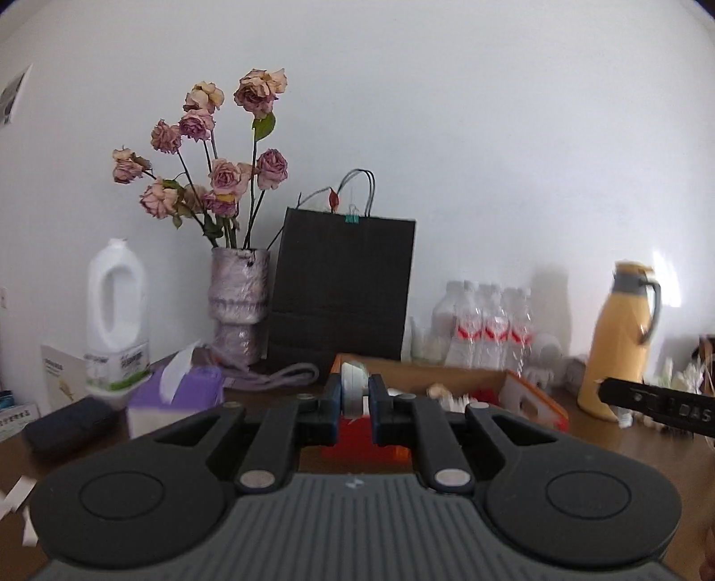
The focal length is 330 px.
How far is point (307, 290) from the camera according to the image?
0.610m

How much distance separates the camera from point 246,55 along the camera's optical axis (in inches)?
26.20

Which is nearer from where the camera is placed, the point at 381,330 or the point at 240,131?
the point at 381,330

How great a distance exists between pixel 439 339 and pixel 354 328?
19.7 cm

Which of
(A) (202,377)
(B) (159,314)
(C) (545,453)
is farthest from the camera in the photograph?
(B) (159,314)

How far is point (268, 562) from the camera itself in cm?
3.7

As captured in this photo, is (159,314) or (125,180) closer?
(125,180)

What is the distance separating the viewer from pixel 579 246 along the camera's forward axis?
0.678 metres

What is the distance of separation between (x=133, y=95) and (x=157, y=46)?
0.608 feet

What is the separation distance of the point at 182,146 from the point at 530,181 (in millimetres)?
844

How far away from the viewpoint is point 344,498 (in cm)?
5.3

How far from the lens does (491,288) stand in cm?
68.4

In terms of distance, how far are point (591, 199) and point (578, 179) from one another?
6.2cm

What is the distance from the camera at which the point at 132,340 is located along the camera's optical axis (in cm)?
39.4

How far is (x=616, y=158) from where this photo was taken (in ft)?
2.102

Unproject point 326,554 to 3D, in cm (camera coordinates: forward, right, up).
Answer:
(4.0, -0.5, -3.9)

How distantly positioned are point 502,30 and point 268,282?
89.9cm

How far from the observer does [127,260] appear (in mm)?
382

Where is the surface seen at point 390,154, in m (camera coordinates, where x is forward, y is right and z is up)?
(0.682, 0.073, 0.316)

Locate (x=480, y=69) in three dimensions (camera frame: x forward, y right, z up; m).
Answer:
(0.641, 0.305, 0.568)

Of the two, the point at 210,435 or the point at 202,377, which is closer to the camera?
the point at 210,435

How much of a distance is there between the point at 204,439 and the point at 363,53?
0.862m

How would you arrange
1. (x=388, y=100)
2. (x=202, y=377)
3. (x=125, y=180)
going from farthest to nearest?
(x=388, y=100), (x=125, y=180), (x=202, y=377)
